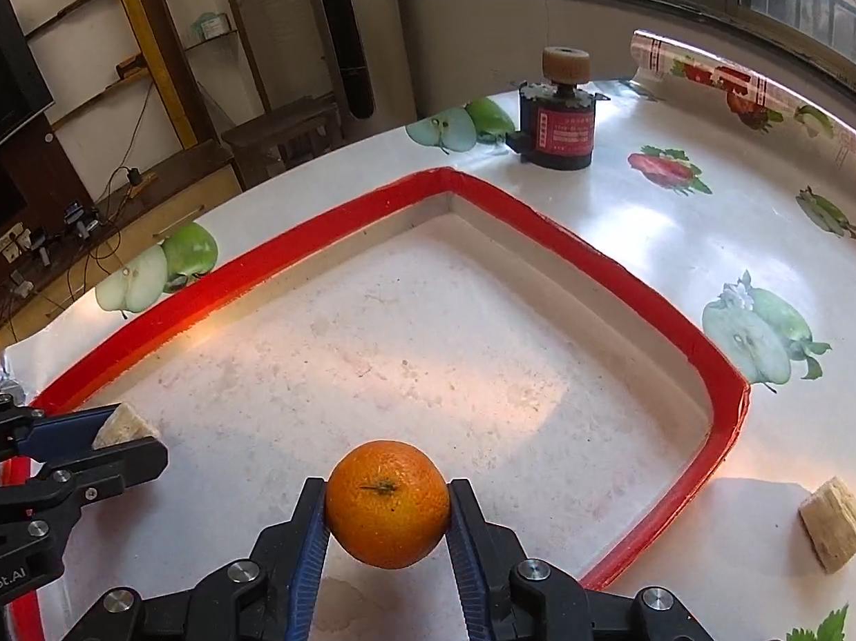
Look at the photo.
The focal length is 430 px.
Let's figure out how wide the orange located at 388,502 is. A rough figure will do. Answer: roughly 3 cm
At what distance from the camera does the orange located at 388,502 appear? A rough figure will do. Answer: roughly 10 cm
